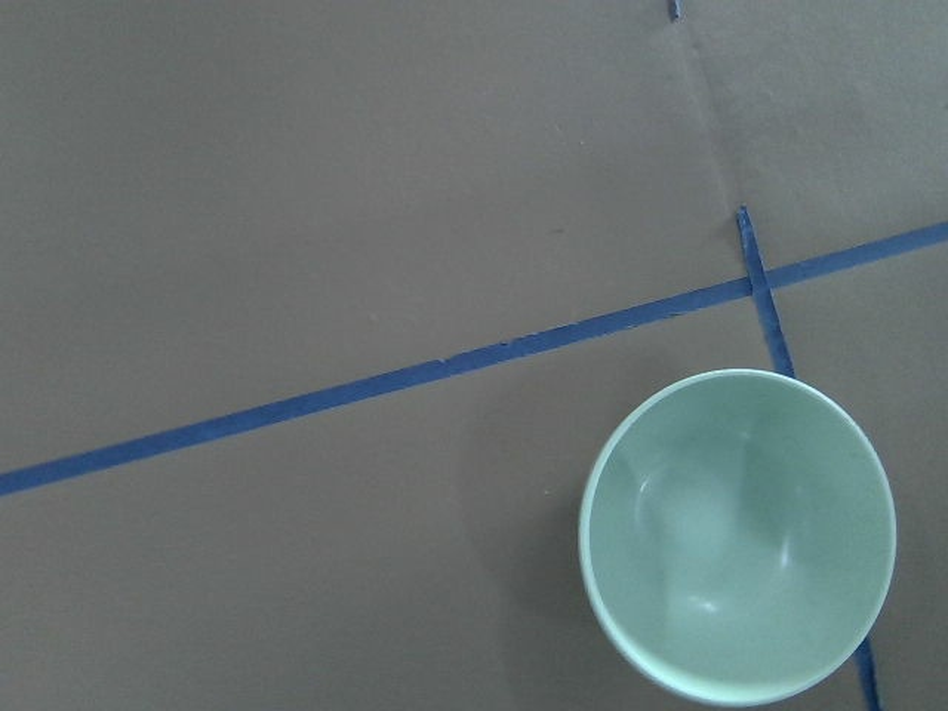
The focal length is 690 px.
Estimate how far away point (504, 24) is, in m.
0.351
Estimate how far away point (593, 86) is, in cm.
35.2
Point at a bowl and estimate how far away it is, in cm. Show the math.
Pixel: (738, 511)
Endpoints: (579, 537), (895, 537)
Size in the image = 895 − 579 = 316 px
True size ≈ 13.8 cm
Depth = focal length × true size / size in the image = 690 × 13.8 / 316 = 30.1 cm
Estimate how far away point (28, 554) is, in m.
0.310
